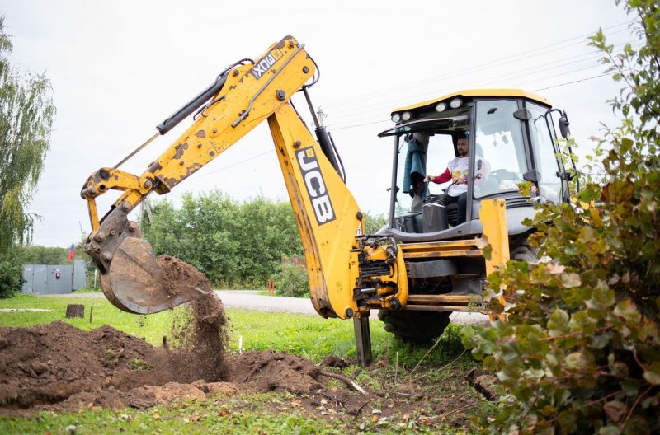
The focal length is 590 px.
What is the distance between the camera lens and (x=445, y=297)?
6.42 m

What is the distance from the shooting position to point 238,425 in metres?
4.67

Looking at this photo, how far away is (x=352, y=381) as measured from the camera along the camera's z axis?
6.18 metres

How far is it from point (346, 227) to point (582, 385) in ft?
14.7

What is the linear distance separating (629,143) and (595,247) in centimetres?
54

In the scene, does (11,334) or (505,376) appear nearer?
(505,376)

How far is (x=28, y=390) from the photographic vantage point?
5.40m

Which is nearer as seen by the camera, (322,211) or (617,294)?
(617,294)

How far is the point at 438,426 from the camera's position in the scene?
478cm

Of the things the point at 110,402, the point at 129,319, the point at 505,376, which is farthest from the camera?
the point at 129,319

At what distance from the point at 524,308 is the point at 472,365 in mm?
4223

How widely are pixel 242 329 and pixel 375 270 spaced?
5.56 meters

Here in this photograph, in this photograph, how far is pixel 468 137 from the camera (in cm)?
679

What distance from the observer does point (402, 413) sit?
206 inches

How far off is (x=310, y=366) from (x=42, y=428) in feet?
9.59

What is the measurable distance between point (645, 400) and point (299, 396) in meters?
3.86

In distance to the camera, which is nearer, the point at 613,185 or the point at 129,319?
the point at 613,185

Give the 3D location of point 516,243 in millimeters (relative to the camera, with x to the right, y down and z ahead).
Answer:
(2028, 283, 6402)

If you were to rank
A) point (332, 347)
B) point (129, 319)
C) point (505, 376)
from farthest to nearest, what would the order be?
point (129, 319) → point (332, 347) → point (505, 376)

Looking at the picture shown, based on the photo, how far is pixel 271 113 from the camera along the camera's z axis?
21.2 ft

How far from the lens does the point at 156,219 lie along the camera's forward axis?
3509 cm

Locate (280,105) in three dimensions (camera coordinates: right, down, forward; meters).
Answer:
(-0.56, -1.25, 6.54)

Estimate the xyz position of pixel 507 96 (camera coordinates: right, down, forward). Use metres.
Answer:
(2.02, -1.37, 6.68)
